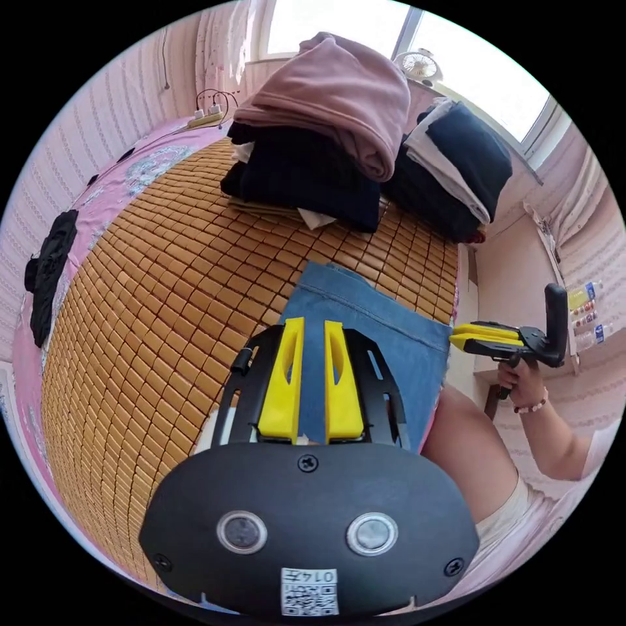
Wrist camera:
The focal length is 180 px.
Prompt: How far back from the lens is the spot at (385, 240)?
(A) 31.2 centimeters
(B) 62.8 centimeters
Response: A

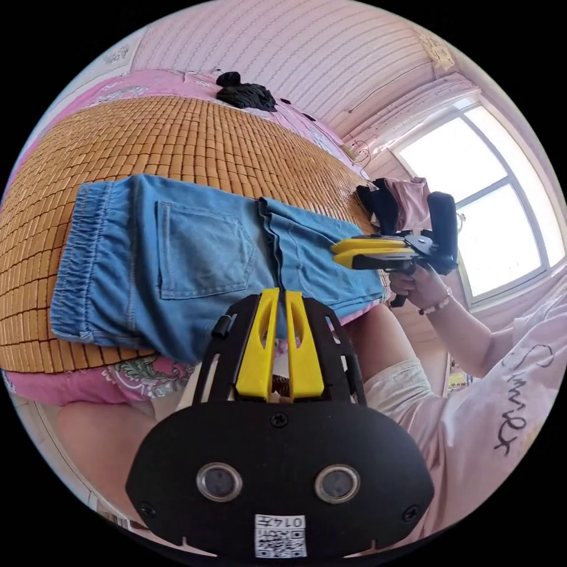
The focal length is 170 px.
Prompt: How far back from the lens is the spot at (151, 233)?
(A) 28.9 centimeters
(B) 53.7 centimeters
(C) 15.5 centimeters
(D) 8.4 centimeters
Response: C

